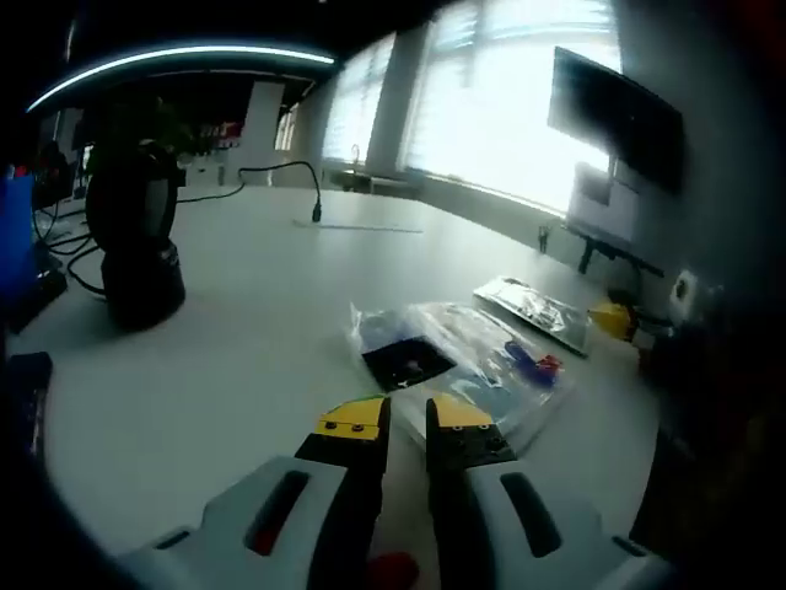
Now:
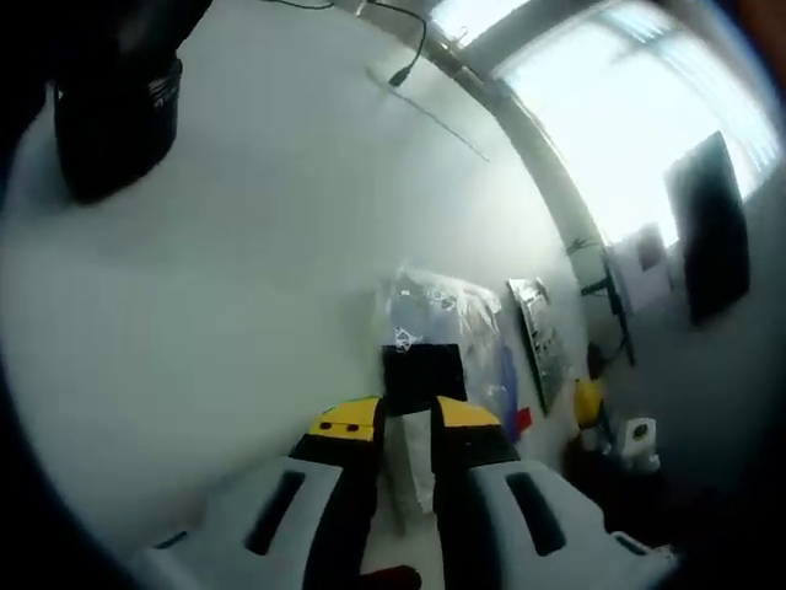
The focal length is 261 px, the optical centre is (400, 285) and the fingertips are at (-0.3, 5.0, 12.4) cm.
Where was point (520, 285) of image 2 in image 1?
[485, 288]
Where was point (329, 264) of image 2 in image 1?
[306, 327]
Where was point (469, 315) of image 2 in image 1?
[434, 318]
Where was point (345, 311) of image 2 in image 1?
[325, 346]
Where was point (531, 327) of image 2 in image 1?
[514, 308]
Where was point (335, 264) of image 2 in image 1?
[310, 326]
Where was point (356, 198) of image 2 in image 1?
[315, 291]
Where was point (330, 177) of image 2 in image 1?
[294, 287]
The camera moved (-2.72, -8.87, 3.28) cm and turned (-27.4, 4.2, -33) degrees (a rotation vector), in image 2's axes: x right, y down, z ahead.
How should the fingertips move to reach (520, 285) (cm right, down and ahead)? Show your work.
Match in image 1: (485, 288)
Lens distortion: small
With the camera's turn undone = (485, 288) rotated by (27.4, -4.2, 33) degrees = (490, 208)
Shift in y = 208 − 285 = -77 px
Pixels from centre = 208 − 285 = -77 px
Depth = (focal length × move down − pixels from centre × move ahead) / shift = (261 × (-8.87) − (-77) × 3.28) / (-77) = (-2315.07 − (-252.56)) / (-77) = -2062.51 / (-77) = 26.8 cm
Right of the camera ≈ 13.4 cm
Down from the camera ≈ 0.0 cm
Offset = (right, down, depth) − fingertips = (13.4, 0.0, 26.8) − (-0.3, 5.0, 12.4) = (13.7, -5.0, 14.4) cm
Between the fingers? no
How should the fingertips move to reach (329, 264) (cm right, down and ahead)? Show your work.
Match in image 1: (306, 327)
Lens distortion: small
With the camera's turn undone = (306, 327) rotated by (27.4, -4.2, 33) degrees = (304, 132)
Shift in y = 132 − 264 = -132 px
Pixels from centre = 132 − 285 = -153 px
Depth = (focal length × move down − pixels from centre × move ahead) / shift = (261 × (-8.87) − (-153) × 3.28) / (-132) = (-2315.07 − (-501.84)) / (-132) = -1813.23 / (-132) = 13.7 cm
Right of the camera = (x − centre x) × depth / focal length = (329 − 400) × 13.7 / 261 = -3.7 cm
Down from the camera = (y − centre y) × depth / focal length = (264 − 285) × 13.7 / 261 = -1.1 cm
Offset = (right, down, depth) − fingertips = (-3.7, -1.1, 13.7) − (-0.3, 5.0, 12.4) = (-3.4, -6.1, 1.3) cm
Between the fingers? no
